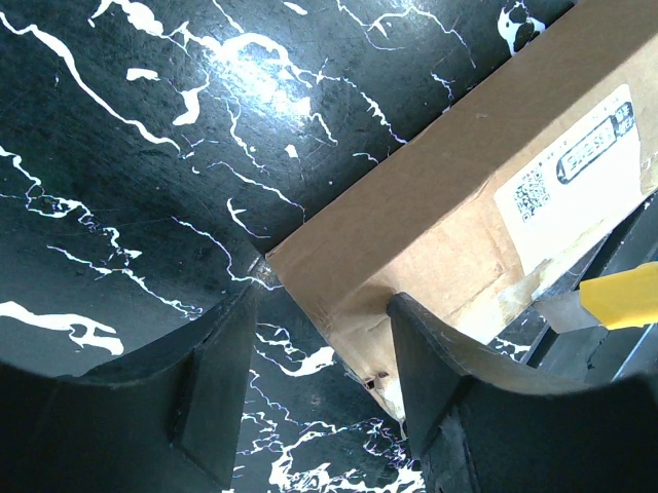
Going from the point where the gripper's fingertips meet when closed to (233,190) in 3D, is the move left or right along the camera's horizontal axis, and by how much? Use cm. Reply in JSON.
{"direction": "left", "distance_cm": 4.2}

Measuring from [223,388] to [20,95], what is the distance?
0.129 m

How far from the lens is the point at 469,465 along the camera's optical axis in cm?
7.2

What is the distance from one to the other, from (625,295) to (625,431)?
0.485ft

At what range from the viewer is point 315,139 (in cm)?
19.1

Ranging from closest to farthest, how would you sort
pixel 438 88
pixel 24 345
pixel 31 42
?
1. pixel 31 42
2. pixel 24 345
3. pixel 438 88

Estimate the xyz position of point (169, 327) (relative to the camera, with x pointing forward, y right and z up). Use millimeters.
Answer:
(192, -78, -37)

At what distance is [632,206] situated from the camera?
0.605ft

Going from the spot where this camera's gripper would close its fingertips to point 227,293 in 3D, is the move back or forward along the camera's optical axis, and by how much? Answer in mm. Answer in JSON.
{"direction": "forward", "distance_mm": 50}

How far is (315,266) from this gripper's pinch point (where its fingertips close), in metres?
0.022

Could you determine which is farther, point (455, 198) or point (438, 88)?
point (438, 88)

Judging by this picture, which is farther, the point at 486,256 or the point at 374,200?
the point at 374,200

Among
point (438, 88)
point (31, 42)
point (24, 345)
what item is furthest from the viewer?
point (438, 88)

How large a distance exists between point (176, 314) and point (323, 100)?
0.405 ft

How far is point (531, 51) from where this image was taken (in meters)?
0.208

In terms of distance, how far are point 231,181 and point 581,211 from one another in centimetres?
15.4

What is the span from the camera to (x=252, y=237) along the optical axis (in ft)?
0.639

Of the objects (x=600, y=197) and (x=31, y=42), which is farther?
(x=600, y=197)

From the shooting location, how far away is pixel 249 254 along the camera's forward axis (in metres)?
0.197

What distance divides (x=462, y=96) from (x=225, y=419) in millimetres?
197

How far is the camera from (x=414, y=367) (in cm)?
11.4

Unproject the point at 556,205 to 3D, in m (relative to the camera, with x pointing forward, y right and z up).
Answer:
(0.165, 0.094, 0.018)

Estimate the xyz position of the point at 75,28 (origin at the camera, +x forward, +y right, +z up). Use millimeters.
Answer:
(141, -91, 79)

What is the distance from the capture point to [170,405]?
0.225ft

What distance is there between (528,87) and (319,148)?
0.100m

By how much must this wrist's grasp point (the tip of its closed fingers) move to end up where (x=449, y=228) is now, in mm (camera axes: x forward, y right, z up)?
(0, 46, 27)

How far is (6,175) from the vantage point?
0.147m
